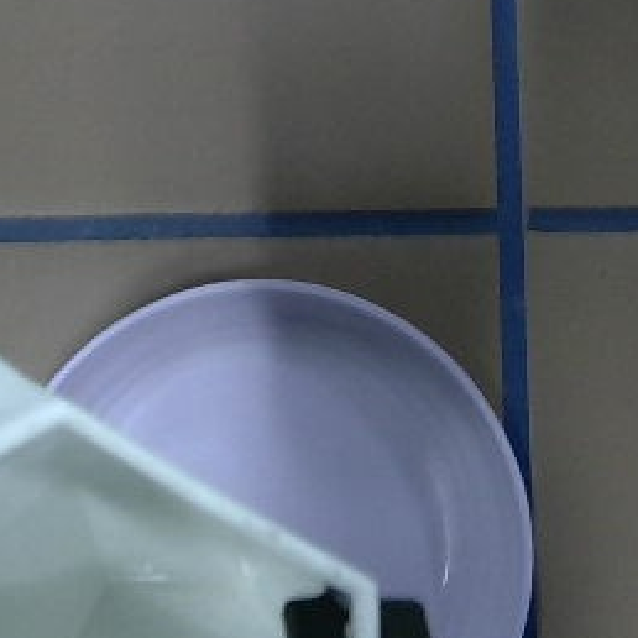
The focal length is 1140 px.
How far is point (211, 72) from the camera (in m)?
0.452
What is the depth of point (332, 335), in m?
0.434
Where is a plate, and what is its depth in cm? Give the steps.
Location: (290, 394)
Edges: (161, 299), (530, 595)
Size in the image = √((530 - 161)² + (595 - 299)²) = 473 px
Real size ≈ 17.4 cm
Distance = focal length × real size / size in the image = 1140 × 17.4 / 473 = 41.9 cm
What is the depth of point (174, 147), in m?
0.450
